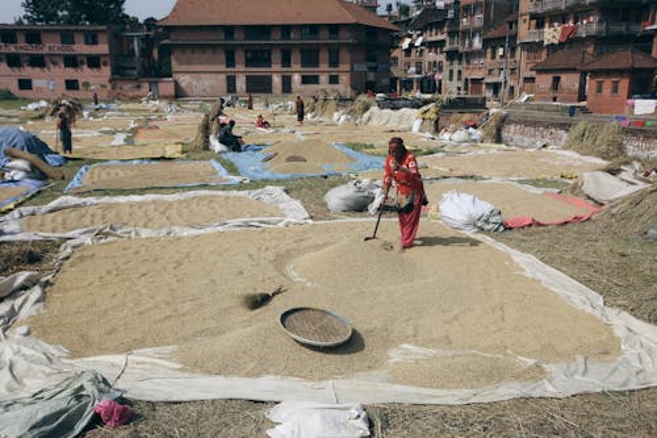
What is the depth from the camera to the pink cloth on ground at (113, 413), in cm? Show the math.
Opposite edges: (94, 412), (131, 412)
Actual span across the view ≈ 23.2 cm
Apparent span = 131 - 94 = 37 px
Focal length ≈ 520 px
Distance = focal length * actual span / apparent span = 520 * 23.2 / 37 = 326.1 cm
